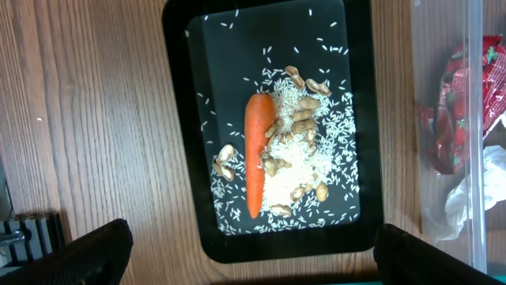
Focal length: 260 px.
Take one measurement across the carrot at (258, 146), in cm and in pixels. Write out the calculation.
Physical size: about 13.6 cm
Opposite edges: (255, 218), (261, 94)
Apparent size = sqrt((261 - 255)^2 + (218 - 94)^2) = 124 px
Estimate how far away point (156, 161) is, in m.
0.298
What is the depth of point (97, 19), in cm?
27.6
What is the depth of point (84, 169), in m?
0.304
